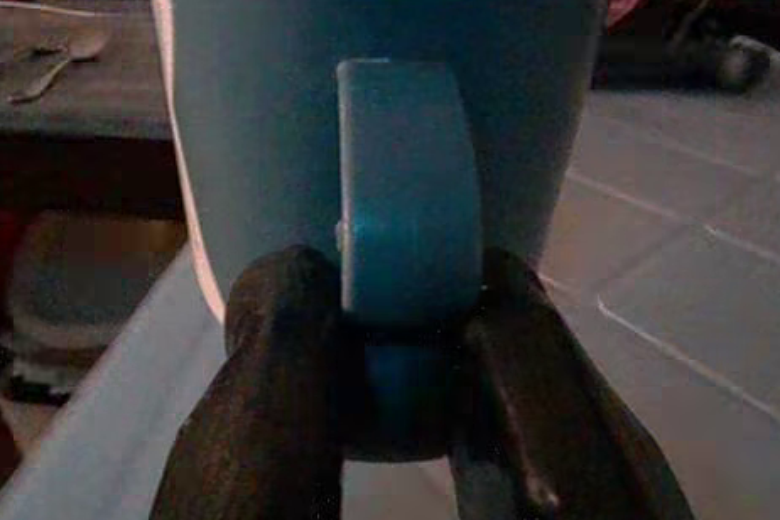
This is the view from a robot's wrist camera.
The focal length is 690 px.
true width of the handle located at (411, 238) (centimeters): 1.5
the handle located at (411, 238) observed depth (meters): 0.072
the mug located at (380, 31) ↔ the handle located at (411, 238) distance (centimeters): 2.8
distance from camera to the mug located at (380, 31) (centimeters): 8.4
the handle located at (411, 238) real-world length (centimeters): 3.2
